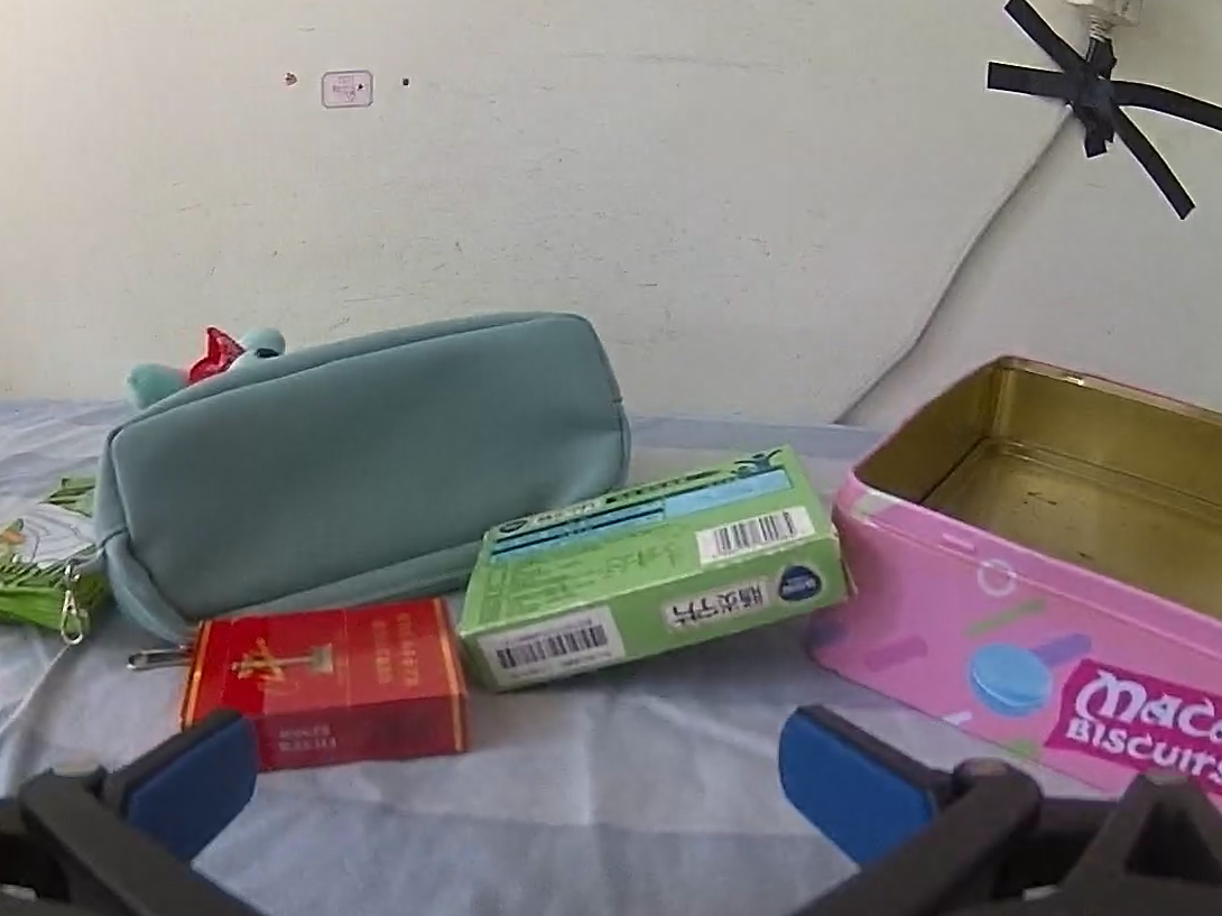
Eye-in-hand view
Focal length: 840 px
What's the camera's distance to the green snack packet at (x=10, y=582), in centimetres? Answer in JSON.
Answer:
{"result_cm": 29}
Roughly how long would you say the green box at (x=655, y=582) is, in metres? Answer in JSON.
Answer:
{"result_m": 0.13}
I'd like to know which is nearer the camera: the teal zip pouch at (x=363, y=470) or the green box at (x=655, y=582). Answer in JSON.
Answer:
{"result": "green box"}
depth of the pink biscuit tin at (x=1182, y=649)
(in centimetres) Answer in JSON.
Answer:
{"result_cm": 19}
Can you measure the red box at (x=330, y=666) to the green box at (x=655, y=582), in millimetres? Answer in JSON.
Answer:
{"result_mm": 106}
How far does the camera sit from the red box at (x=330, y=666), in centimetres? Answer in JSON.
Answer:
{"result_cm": 26}
